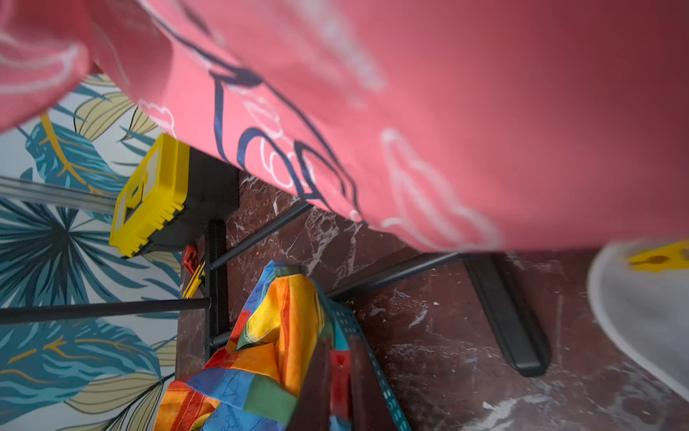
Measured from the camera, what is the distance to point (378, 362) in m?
0.33

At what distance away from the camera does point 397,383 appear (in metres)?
0.31

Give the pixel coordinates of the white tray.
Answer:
(635, 311)

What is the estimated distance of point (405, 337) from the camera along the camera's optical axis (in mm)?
318

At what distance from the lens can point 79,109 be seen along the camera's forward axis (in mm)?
468

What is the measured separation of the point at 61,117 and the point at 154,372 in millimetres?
629

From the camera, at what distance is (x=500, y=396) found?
25.4cm

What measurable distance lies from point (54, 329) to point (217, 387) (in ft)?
2.15

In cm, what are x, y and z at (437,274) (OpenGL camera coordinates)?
(11.6, -6.8, -31.0)

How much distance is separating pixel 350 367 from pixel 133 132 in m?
0.70

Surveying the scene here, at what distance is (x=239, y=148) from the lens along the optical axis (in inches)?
6.26

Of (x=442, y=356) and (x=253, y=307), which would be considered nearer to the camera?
(x=253, y=307)

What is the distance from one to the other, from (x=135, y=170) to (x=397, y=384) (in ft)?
2.43

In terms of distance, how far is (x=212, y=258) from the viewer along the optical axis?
58.7 cm

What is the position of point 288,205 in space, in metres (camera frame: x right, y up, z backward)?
(-0.119, 0.020, -0.506)

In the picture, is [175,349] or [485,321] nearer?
[485,321]

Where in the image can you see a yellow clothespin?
(658, 257)

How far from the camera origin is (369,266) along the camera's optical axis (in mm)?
368
